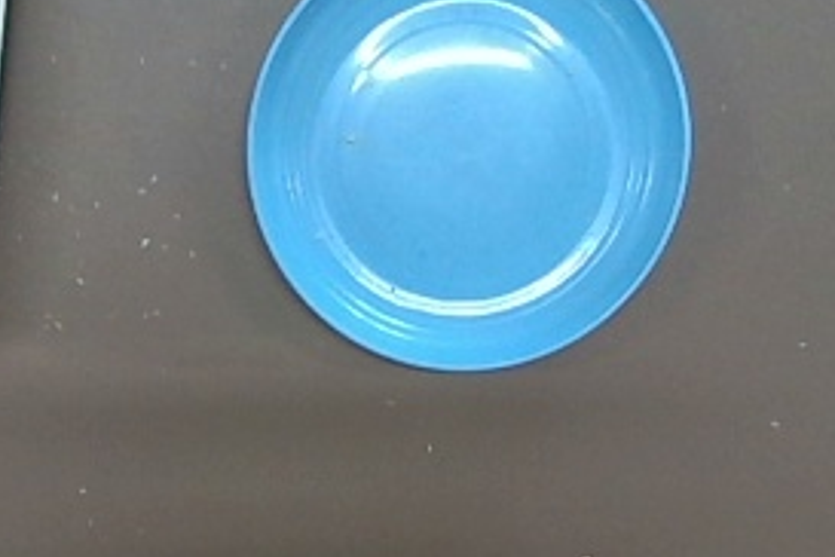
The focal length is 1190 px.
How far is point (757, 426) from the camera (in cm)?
58.6
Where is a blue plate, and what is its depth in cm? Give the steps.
Pixel: (472, 127)
Endpoints: (249, 145), (689, 145)
Span in pixels = 689 - 249 = 440 px
True span ≈ 19.7 cm
Distance from the camera = focal length × true span / span in pixels = 1190 × 19.7 / 440 = 53.3 cm
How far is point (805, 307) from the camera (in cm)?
57.0
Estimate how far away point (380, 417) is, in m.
0.585
